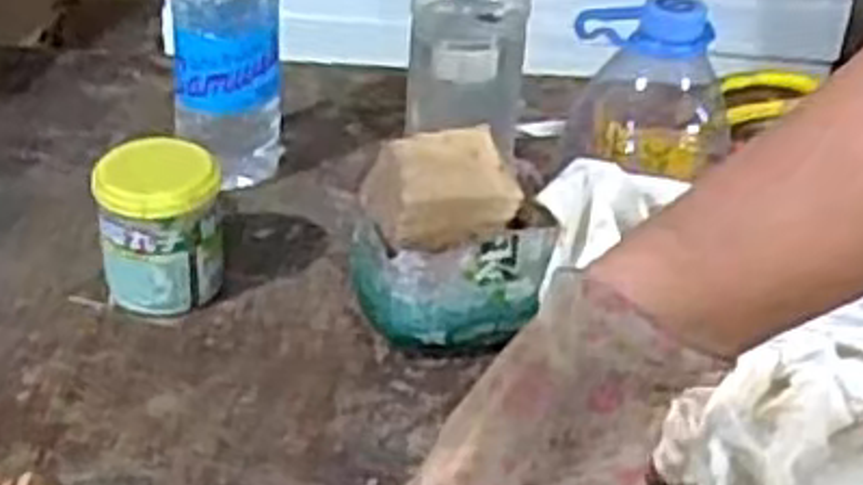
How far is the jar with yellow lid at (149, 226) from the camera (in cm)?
67.2
